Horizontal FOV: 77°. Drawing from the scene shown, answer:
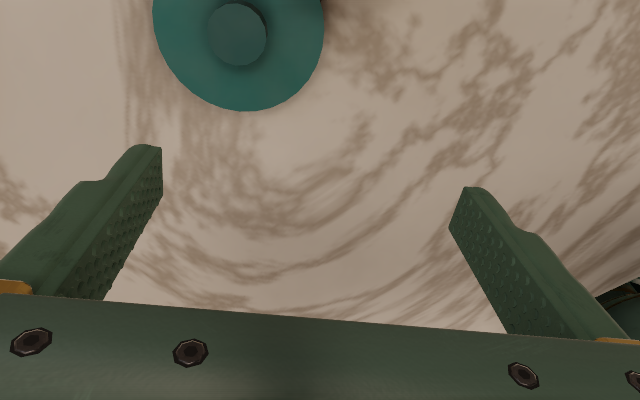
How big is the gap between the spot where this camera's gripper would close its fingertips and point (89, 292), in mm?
82

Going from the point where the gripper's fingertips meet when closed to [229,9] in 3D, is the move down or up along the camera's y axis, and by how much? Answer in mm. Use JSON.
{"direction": "up", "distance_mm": 109}

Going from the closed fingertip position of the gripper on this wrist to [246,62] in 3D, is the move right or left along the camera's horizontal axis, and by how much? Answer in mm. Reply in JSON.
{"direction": "left", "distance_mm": 45}

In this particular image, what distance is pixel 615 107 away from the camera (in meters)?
0.318

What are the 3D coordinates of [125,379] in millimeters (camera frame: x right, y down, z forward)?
(-25, 23, 52)

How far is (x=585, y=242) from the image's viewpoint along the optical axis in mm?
390

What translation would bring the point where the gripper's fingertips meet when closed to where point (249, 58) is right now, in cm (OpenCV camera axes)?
(-4.3, -8.5, 10.3)

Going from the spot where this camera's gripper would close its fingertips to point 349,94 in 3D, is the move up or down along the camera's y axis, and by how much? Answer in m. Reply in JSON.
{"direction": "up", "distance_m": 0.074}

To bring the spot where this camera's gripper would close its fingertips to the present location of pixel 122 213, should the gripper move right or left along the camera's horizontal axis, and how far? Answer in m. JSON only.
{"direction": "left", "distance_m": 0.051}

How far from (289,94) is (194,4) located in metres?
0.082

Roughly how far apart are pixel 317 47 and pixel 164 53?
102mm

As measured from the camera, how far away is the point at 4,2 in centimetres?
25.6

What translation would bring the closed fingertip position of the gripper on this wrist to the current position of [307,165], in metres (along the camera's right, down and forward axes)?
(-0.009, -0.024, 0.176)

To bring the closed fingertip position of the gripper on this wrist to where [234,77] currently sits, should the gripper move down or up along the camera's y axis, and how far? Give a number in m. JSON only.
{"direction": "up", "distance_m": 0.081}

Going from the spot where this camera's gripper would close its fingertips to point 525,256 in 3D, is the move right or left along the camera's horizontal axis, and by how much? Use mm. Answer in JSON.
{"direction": "right", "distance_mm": 61}

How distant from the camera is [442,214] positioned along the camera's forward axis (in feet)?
1.189

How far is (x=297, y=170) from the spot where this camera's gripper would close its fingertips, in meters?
0.180

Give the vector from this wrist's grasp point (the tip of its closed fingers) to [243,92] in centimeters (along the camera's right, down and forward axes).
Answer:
(-5.2, -7.2, 13.3)

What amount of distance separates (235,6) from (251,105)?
0.069 meters

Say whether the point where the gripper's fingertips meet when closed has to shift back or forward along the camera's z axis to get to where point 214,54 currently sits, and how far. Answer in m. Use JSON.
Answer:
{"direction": "forward", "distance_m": 0.118}
